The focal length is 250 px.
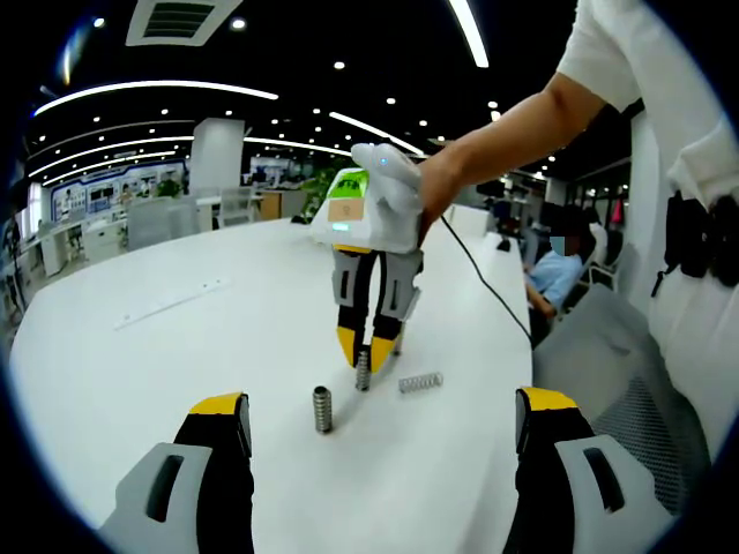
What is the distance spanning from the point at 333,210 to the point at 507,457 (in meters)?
0.278

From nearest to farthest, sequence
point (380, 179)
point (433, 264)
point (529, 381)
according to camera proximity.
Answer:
point (380, 179) < point (529, 381) < point (433, 264)

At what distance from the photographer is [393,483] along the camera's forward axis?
0.514ft

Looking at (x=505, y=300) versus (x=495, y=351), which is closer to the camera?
(x=495, y=351)

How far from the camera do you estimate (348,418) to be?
0.222 metres

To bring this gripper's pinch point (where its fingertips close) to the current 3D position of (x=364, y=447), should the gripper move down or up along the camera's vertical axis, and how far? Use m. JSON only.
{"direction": "down", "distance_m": 0.098}

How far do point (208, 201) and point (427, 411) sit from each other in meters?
3.230

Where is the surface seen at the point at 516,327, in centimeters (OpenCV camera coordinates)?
(27.3, 9.2, 42.5)

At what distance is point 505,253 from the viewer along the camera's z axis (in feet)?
3.440

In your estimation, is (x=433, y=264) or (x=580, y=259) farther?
(x=580, y=259)

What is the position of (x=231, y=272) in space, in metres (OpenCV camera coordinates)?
(-0.358, -0.019, 0.518)

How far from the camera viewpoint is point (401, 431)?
0.699ft

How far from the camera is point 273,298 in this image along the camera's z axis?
0.437 metres

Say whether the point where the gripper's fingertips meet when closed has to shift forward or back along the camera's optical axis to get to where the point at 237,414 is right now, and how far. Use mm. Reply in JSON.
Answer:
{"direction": "back", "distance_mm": 43}

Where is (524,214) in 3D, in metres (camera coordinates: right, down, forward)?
(3.223, -1.478, 4.584)

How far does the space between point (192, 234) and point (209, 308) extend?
1056 millimetres

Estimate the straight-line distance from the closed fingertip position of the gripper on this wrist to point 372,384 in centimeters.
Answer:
17.0

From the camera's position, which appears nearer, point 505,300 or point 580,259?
point 505,300

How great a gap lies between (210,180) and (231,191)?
9.226 ft

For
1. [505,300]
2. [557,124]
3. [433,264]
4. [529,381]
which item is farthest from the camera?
[433,264]

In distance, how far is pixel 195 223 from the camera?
106.5cm

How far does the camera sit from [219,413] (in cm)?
7.0

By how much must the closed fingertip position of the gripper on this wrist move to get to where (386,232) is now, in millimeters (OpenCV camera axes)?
(1, -90, 44)

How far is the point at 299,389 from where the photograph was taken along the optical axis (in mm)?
249

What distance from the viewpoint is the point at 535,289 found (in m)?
1.023

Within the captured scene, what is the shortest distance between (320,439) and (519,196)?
622.3 centimetres

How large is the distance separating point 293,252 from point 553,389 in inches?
28.28
